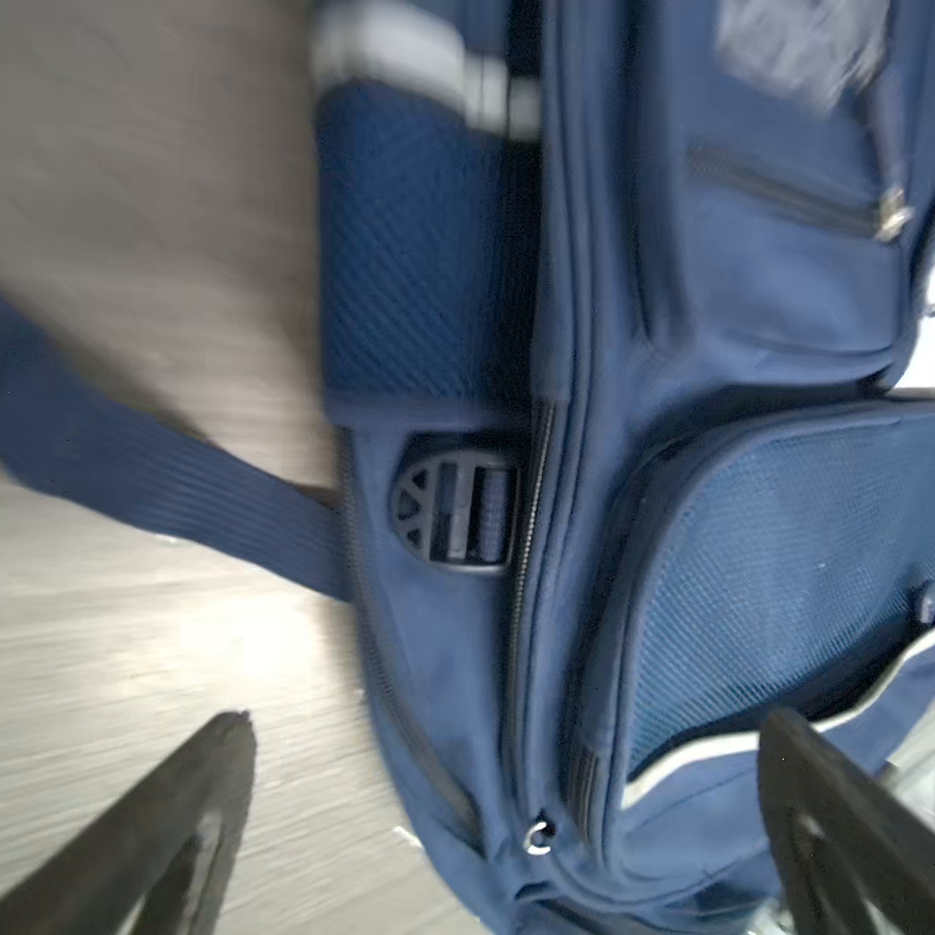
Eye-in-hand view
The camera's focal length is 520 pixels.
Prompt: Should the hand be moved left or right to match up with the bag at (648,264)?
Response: right

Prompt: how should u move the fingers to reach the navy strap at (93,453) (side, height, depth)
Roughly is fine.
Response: 99 millimetres left, 29 millimetres up, 56 millimetres forward

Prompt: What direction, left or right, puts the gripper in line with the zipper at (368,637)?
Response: left

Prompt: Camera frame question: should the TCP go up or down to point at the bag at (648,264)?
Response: up

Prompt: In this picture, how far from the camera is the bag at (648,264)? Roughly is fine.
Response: 123 millimetres

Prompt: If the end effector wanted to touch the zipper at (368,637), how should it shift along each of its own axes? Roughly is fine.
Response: 35 millimetres left, 27 millimetres down, 53 millimetres forward

